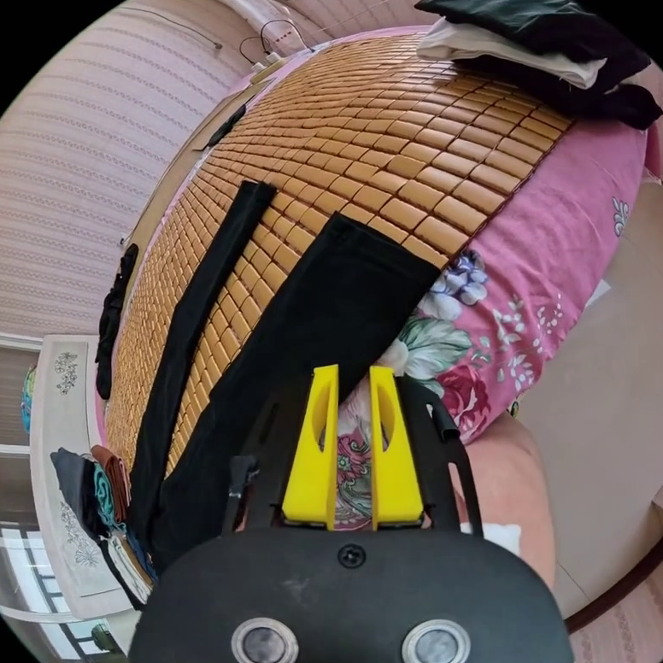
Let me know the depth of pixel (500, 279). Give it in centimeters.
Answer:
~12.5 cm
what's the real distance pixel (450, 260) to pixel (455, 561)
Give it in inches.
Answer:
~6.2 in
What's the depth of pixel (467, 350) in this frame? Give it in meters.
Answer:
~0.130 m
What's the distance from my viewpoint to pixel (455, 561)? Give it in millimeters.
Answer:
~31 mm
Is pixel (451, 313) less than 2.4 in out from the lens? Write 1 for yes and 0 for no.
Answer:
0
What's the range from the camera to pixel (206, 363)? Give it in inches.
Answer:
~10.8 in
